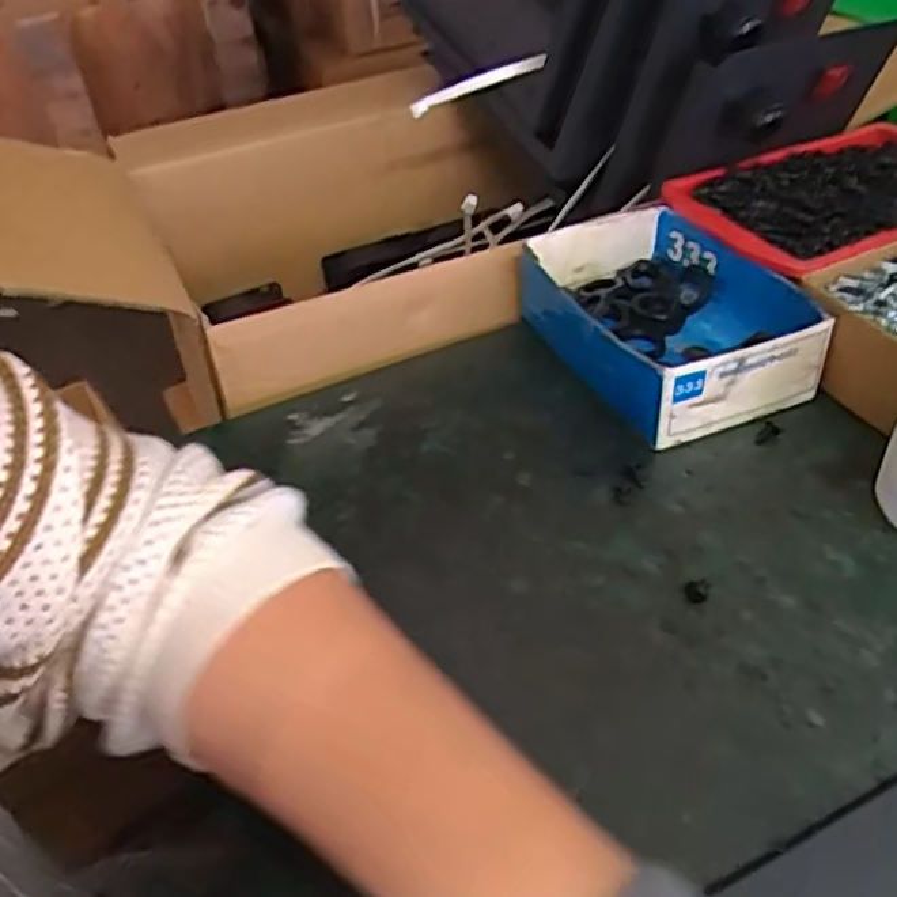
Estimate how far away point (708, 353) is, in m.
0.475
